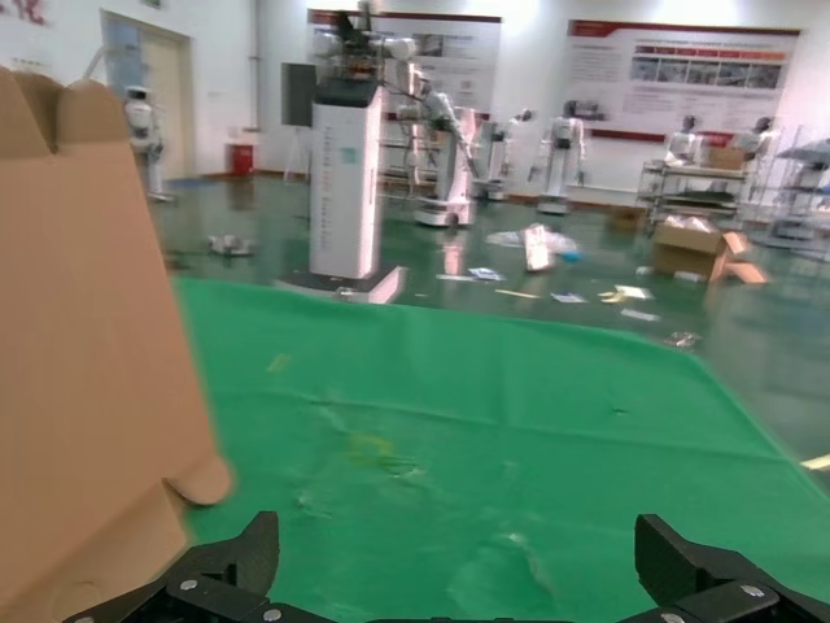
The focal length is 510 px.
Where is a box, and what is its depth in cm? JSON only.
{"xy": [707, 253], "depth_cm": 382.0}
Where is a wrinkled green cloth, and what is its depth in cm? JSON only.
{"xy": [454, 464], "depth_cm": 46.0}
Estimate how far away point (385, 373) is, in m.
0.624
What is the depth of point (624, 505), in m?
0.424
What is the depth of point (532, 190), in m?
6.073
